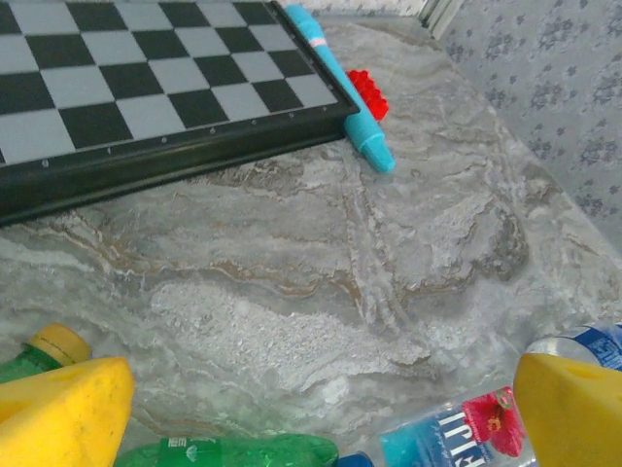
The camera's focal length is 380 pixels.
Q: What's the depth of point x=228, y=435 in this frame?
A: 243 millimetres.
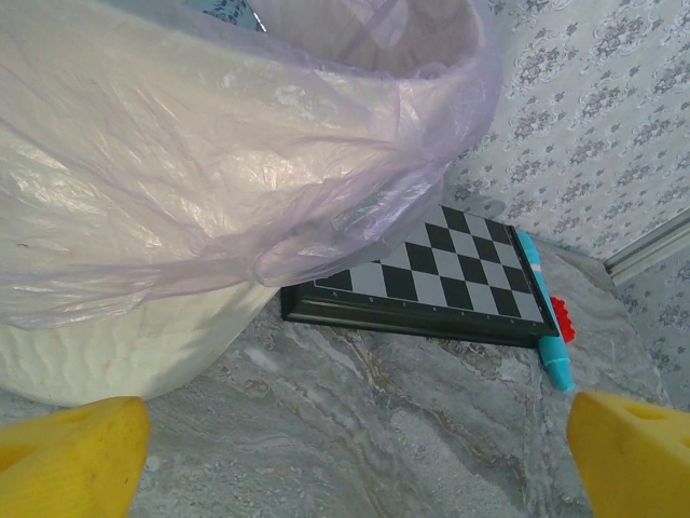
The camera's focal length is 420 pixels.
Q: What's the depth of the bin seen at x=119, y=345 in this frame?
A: 199 millimetres.
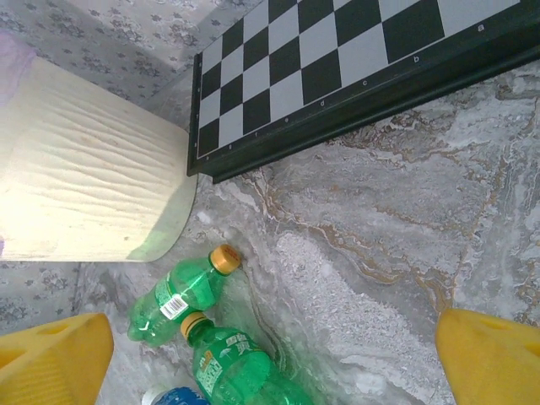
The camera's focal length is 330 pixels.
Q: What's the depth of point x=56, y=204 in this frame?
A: 334 millimetres.
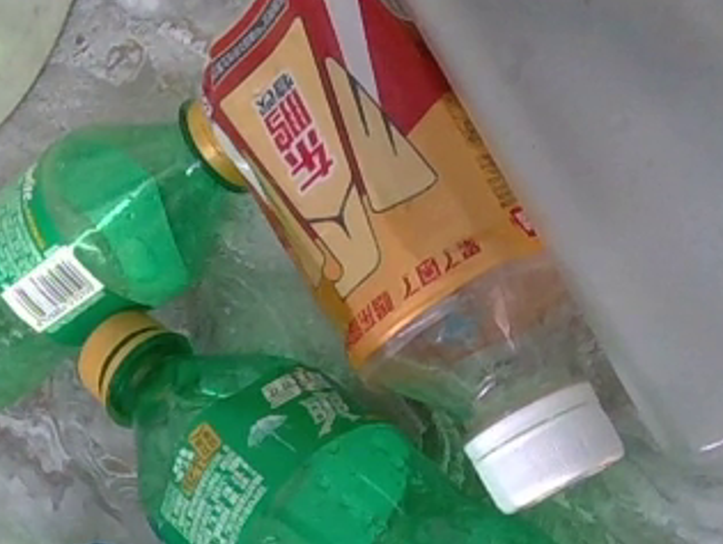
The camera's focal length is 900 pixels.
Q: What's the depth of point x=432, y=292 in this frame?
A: 182 millimetres.
